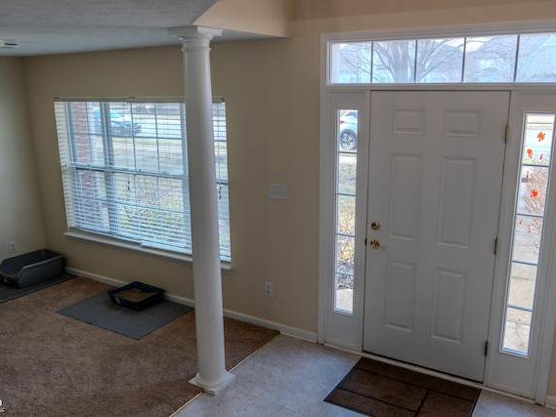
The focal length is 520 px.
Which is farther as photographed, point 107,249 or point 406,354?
point 107,249

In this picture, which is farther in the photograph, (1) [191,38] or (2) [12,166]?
(2) [12,166]

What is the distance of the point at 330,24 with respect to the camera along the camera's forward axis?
3.32 meters

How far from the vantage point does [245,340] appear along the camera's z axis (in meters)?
3.90

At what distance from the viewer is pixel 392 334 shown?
11.7 feet

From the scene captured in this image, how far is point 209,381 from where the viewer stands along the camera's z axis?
3.30 meters

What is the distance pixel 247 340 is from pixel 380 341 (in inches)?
39.0

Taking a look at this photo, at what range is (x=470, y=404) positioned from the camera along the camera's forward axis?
10.1 ft

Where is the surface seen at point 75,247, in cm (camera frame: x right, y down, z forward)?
(-203, 39, 521)

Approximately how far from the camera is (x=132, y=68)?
14.1 ft

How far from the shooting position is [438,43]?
3.06 m

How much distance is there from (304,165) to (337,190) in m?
0.30

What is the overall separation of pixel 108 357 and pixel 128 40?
87.0 inches

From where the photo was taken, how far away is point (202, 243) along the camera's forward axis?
3163mm

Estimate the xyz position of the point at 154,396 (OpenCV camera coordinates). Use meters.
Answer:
(-0.76, 1.17, 3.21)

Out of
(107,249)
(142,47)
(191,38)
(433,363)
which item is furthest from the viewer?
(107,249)

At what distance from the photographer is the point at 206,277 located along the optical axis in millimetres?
3218

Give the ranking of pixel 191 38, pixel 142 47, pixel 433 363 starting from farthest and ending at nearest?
pixel 142 47 → pixel 433 363 → pixel 191 38

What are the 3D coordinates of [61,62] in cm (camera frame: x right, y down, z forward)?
(-199, -133, 477)

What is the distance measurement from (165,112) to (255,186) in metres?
1.04

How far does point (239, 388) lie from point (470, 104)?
2247 mm

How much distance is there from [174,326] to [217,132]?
5.17 feet
